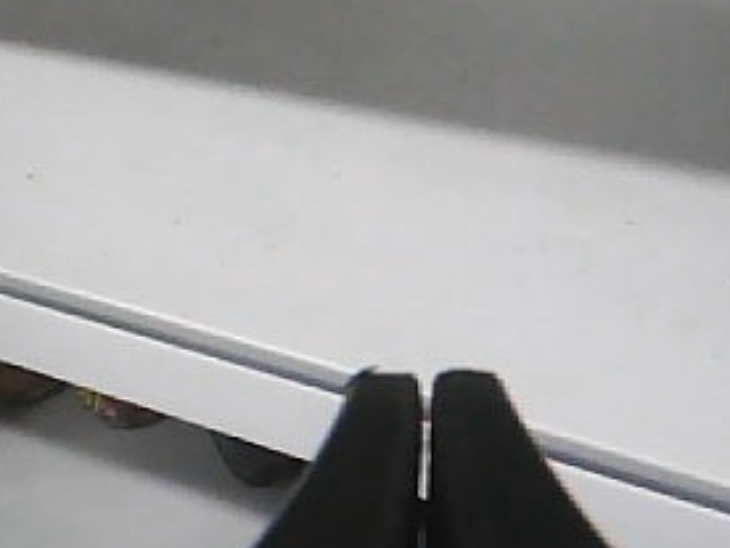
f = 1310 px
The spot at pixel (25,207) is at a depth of 21.0 inches.
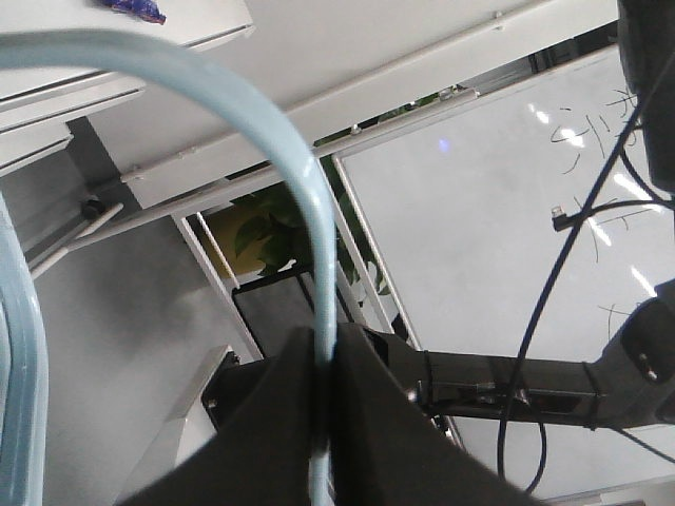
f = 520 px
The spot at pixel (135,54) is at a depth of 3.3 inches.
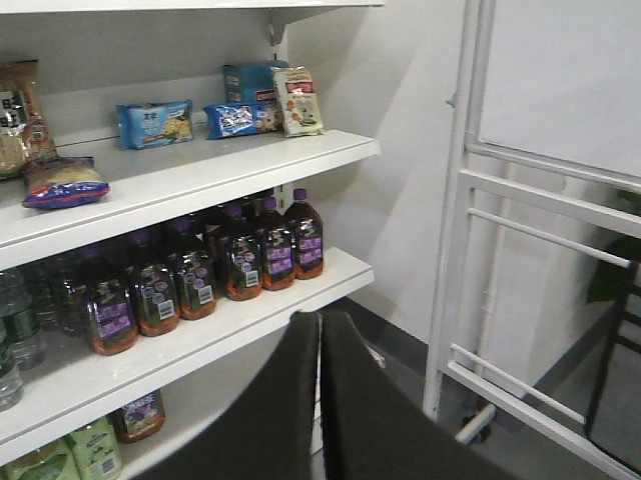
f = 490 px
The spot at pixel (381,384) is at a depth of 3.3 inches.
